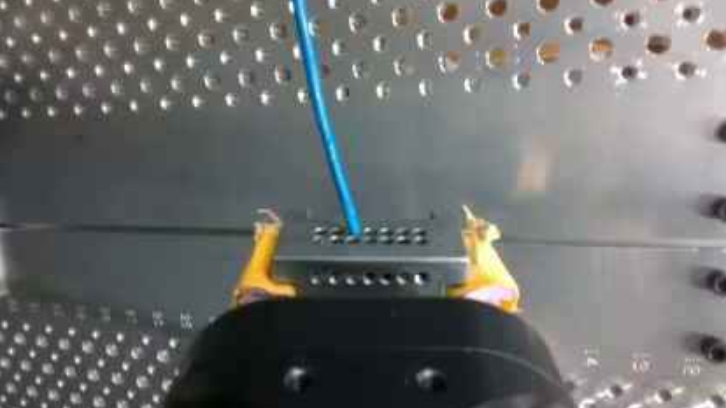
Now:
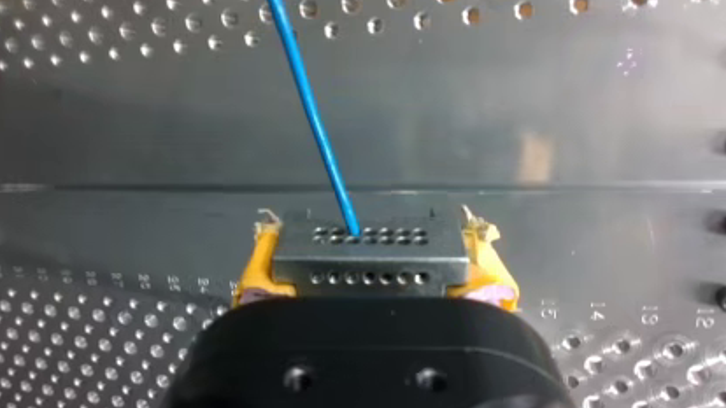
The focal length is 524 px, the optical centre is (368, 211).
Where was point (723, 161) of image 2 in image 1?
[707, 223]
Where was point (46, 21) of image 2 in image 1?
[70, 74]
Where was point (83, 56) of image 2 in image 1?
[104, 107]
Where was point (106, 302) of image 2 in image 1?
[119, 337]
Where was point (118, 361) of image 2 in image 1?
[129, 394]
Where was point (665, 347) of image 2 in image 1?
[655, 392]
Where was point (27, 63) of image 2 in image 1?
[50, 112]
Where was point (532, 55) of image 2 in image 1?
[529, 120]
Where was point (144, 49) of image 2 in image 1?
[163, 103]
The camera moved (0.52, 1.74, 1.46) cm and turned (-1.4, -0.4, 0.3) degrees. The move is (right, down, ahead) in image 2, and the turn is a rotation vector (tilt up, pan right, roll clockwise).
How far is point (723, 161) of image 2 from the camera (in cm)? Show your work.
In image 1: (707, 223)
Lens distortion: small
Without the rotation = (707, 223) rotated by (1.4, 0.4, -0.3) degrees = (712, 208)
Parallax in y = 208 − 161 = 47 px
Pixels from centre = 208 − 211 = -3 px
Depth = (focal length × move down − pixels from centre × move ahead) ÷ parallax = (524 × 1.74 − (-3) × 1.46) ÷ 47 = (911.76 − (-4.38)) ÷ 47 = 916.14 ÷ 47 = 19.5 cm
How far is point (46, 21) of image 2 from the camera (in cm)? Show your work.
In image 1: (70, 74)
Lens distortion: small
Without the rotation = (70, 74) rotated by (1.4, 0.4, -0.3) degrees = (72, 62)
Parallax in y = 62 − 21 = 41 px
Pixels from centre = 62 − 211 = -149 px
Depth = (focal length × move down − pixels from centre × move ahead) ÷ parallax = (524 × 1.74 − (-149) × 1.46) ÷ 41 = (911.76 − (-217.54)) ÷ 41 = 1129.3 ÷ 41 = 27.5 cm
